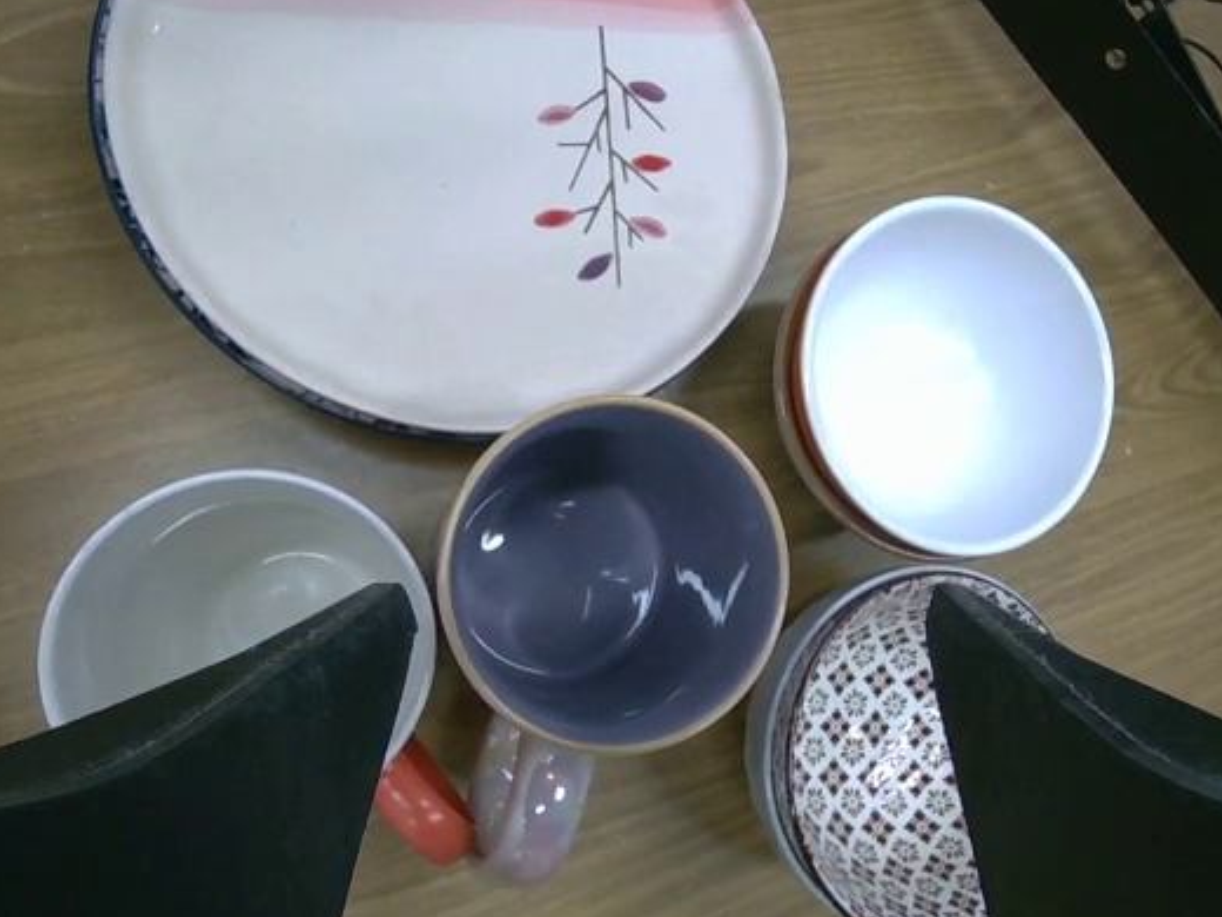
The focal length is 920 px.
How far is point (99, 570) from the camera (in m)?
0.20
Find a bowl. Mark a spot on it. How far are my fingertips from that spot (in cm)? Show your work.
Where the fingertips would meet: pixel (666, 605), depth ≈ 14.9 cm
Bowl: pixel (952, 360), depth ≈ 33.6 cm
Ahead = object depth - fingertip depth = 33.6 - 14.9 = 18.7 cm
Right of the fingertips ≈ 9.6 cm
Down from the fingertips ≈ -6.5 cm
Total distance = sqrt(ahead^2 + right^2 + down^2) = sqrt(18.7^2 + 9.6^2 + (-6.5)^2) = 22.0 cm
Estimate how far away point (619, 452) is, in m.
0.27
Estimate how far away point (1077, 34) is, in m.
0.36
